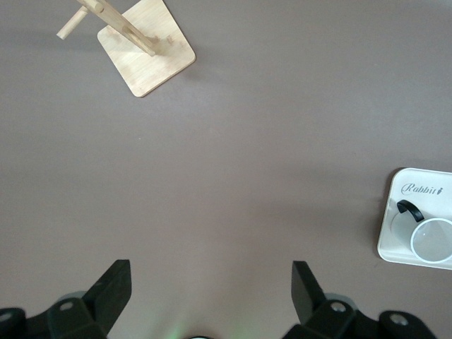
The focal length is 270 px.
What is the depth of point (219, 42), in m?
0.582
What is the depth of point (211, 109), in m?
0.605
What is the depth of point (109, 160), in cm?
63.7
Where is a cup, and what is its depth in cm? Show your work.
Position in the image: (430, 236)
Edge pixels: (413, 253), (430, 218)
Size in pixels = sqrt((430 - 413)^2 + (253 - 218)^2) = 39 px
True size: about 7.8 cm
Depth = focal length * true size / size in pixels = 270 * 7.8 / 39 = 54.0 cm
